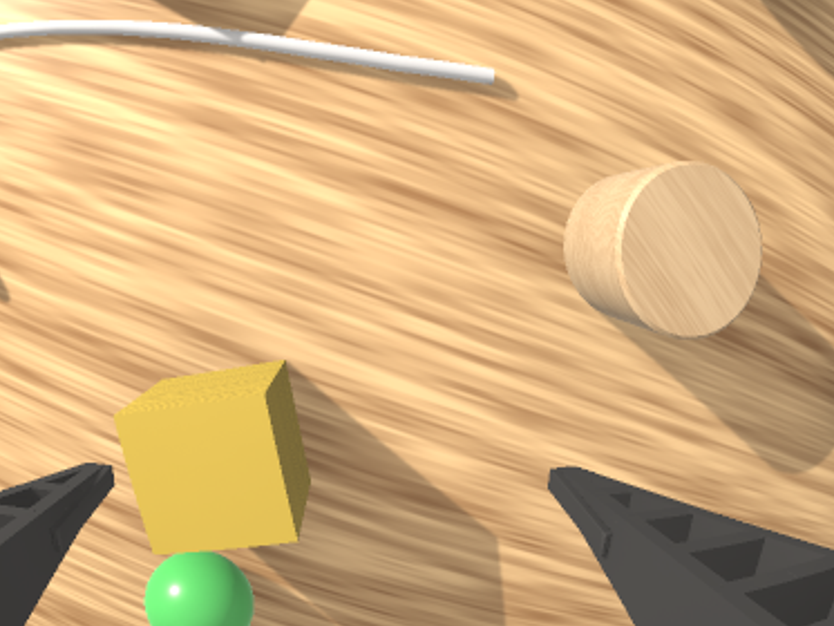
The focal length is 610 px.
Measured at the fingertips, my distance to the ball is 9.2 centimetres.
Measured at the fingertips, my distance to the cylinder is 10.8 centimetres.
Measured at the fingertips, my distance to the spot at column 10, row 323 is 15.2 centimetres.
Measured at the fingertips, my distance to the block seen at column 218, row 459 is 5.0 centimetres.
